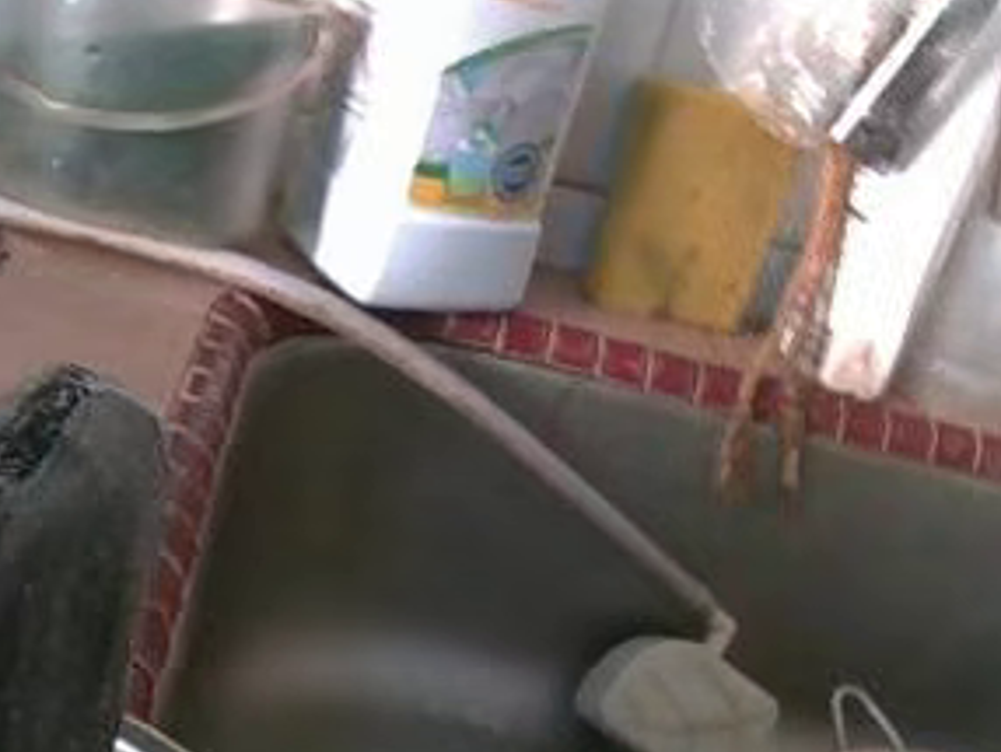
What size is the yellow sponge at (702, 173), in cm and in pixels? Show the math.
True size ≈ 9.0 cm
Endpoints: (665, 316), (724, 93)
Size in pixels = √((724 − 665)² + (316 − 93)²) = 231 px
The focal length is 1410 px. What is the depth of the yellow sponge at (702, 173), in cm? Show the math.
Depth = focal length × true size / size in pixels = 1410 × 9.0 / 231 = 54.9 cm
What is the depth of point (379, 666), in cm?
54.0
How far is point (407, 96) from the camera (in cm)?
46.3
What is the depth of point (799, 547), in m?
0.549
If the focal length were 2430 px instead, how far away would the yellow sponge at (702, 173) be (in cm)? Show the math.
Depth = focal length × true size / size in pixels = 2430 × 9.0 / 231 = 94.7 cm
